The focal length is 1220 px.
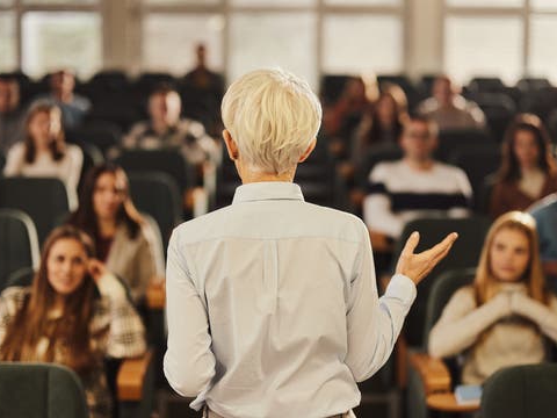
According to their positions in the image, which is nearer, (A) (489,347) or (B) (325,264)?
(B) (325,264)

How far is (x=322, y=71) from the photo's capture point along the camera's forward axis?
14.6 metres

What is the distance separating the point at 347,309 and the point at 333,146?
689cm

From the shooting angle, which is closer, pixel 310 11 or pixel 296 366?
pixel 296 366

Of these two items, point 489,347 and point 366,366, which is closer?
point 366,366

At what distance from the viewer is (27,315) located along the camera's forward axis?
3889 mm

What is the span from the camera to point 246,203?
1.98 metres

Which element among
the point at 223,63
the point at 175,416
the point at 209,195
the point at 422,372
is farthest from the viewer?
the point at 223,63

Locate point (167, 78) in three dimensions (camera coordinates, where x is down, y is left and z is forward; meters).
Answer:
(-1.38, 1.17, 12.85)

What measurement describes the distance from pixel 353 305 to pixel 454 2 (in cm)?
1300

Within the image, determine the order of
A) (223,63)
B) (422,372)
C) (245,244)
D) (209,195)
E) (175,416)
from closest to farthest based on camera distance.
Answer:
(245,244)
(422,372)
(175,416)
(209,195)
(223,63)

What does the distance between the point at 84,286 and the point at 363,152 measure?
4.39 meters

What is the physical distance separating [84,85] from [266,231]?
10.6 metres

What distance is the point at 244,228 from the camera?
1968mm

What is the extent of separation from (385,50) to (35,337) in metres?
11.2

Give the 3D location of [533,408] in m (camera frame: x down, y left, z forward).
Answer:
(0.49, -0.63, 3.04)

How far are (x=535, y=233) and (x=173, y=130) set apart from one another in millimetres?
4452

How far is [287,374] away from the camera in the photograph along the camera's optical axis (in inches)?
77.6

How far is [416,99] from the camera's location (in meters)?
11.9

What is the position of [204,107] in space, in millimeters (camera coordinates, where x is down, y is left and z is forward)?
(-892, 647, 10703)

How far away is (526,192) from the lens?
20.0 feet

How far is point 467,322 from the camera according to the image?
12.6ft

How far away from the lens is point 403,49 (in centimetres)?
1458
